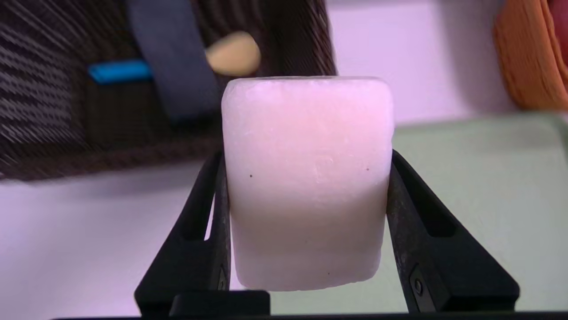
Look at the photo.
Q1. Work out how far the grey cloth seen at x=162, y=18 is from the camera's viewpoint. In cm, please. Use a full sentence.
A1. The grey cloth seen at x=162, y=18 has a depth from the camera of 28.6 cm.

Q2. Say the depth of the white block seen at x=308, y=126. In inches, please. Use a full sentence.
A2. Relative to the camera, the white block seen at x=308, y=126 sits at a depth of 4.2 in.

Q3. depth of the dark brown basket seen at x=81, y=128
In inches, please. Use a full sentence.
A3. The camera is separated from the dark brown basket seen at x=81, y=128 by 12.3 in.

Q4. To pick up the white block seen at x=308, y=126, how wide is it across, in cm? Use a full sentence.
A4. Measured across, the white block seen at x=308, y=126 comes to 6.3 cm.

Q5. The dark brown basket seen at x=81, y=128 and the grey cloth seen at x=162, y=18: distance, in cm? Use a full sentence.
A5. The real-world distance between the dark brown basket seen at x=81, y=128 and the grey cloth seen at x=162, y=18 is approximately 14.9 cm.

